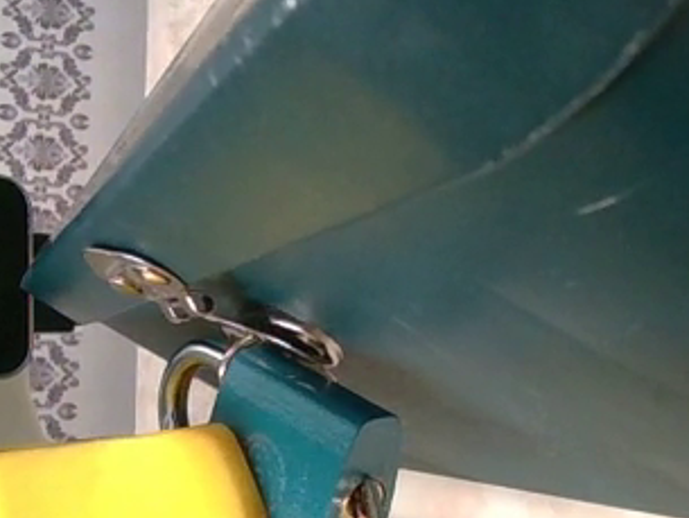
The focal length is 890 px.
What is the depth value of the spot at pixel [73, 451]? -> 116 mm.
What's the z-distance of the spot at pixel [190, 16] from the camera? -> 606 mm.
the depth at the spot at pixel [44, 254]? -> 169 mm.
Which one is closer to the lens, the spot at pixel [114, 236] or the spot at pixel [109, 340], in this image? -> The spot at pixel [114, 236].
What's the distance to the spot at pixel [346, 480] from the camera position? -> 110 mm.
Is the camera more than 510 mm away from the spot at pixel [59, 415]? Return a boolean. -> True
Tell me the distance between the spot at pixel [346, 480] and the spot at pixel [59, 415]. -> 662 mm.
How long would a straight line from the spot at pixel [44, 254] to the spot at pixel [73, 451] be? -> 62 mm.
